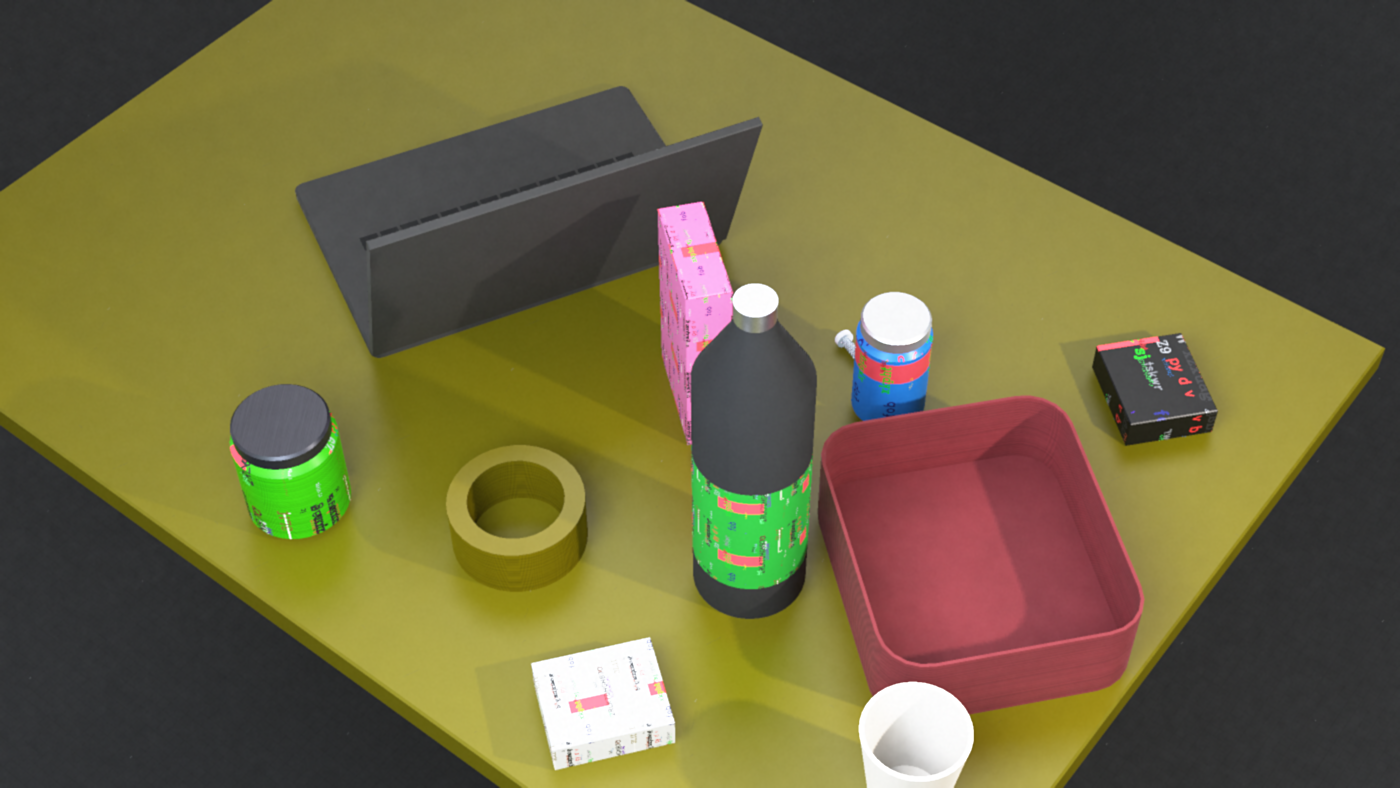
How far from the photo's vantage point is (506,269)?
169.4 cm

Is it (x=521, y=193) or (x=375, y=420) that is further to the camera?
(x=375, y=420)

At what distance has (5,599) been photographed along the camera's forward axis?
232.3 cm

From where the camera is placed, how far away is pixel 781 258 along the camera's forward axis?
5.989 ft

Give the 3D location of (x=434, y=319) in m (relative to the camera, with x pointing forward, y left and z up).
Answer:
(1.725, 0.222, 0.062)

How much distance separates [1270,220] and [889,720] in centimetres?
146.8

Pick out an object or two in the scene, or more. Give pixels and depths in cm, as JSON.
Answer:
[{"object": "box", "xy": [689, 296], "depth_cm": 155.6}, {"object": "bottle", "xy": [751, 461], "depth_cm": 143.0}]

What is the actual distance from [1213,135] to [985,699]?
150.2 centimetres

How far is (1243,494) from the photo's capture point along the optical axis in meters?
1.653

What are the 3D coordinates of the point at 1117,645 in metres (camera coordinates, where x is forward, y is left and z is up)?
(1.493, -0.303, -0.182)

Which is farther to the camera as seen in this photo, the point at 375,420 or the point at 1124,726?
the point at 1124,726

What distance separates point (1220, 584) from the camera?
232.8 cm

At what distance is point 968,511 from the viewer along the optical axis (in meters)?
1.640

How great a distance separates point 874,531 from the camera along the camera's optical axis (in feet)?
5.339

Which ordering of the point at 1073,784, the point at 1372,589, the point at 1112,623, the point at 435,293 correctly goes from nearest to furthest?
the point at 1112,623 < the point at 435,293 < the point at 1073,784 < the point at 1372,589

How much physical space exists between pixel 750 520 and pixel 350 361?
444mm

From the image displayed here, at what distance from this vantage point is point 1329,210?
271.3 cm

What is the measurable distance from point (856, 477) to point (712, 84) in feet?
1.632
